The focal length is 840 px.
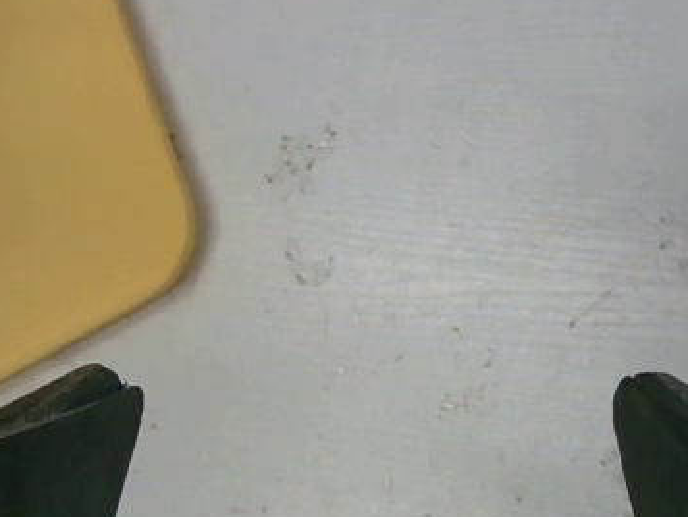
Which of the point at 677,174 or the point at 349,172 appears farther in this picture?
the point at 349,172

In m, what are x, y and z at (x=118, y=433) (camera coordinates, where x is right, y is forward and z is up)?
(-0.039, 0.148, -0.031)

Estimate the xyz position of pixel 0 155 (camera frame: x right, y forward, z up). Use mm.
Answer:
(-172, 431, 52)

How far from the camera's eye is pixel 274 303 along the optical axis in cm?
36.5

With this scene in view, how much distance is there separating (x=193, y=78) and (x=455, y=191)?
0.459 feet

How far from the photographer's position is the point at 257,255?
0.372 meters

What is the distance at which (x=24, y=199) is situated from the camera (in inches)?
16.63

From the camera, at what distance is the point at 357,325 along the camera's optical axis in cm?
34.9

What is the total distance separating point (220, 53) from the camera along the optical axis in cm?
39.2

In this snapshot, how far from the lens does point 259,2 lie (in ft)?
1.270

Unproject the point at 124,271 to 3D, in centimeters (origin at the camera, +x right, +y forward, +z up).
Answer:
(-10.1, 39.4, -0.6)

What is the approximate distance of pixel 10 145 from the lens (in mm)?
430

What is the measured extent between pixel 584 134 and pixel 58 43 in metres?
0.263

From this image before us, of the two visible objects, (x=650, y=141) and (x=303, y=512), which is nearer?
(x=650, y=141)

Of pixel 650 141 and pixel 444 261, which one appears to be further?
pixel 444 261

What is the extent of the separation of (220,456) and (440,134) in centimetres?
16.7

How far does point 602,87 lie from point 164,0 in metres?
0.212

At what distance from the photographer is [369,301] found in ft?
1.143

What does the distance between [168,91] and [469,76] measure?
0.477 feet

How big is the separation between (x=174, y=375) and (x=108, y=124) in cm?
12.5

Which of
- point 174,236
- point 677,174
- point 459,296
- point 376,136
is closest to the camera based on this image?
point 677,174

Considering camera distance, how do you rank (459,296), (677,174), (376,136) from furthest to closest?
(376,136) → (459,296) → (677,174)

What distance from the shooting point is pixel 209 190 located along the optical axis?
0.385 meters
